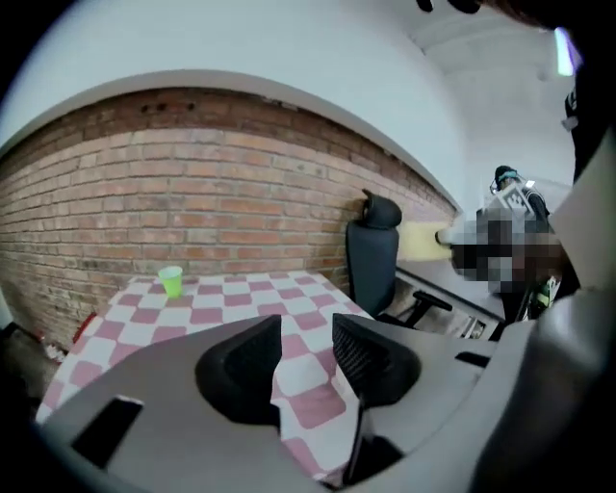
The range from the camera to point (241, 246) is 554 millimetres.
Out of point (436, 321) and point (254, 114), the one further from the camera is point (436, 321).
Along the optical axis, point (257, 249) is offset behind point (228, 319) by 244 millimetres.
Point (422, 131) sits 680 millimetres from the camera.
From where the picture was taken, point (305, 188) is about 610 millimetres away.
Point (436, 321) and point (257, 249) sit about 2226 millimetres from each other.
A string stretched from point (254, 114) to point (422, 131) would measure 1033 millimetres.
